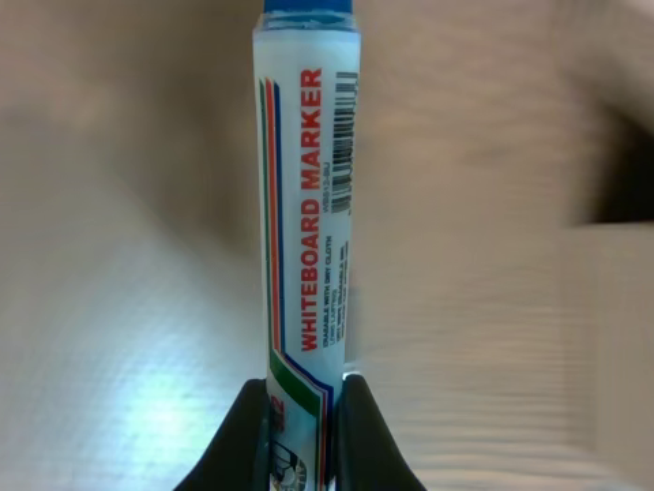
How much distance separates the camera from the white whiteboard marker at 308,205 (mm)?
66 mm
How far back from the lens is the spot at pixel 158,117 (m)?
0.196 m
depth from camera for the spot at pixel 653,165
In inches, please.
10.6 in
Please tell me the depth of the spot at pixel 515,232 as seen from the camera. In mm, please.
247 mm
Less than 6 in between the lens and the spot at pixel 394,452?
yes
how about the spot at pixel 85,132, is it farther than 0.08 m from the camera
yes
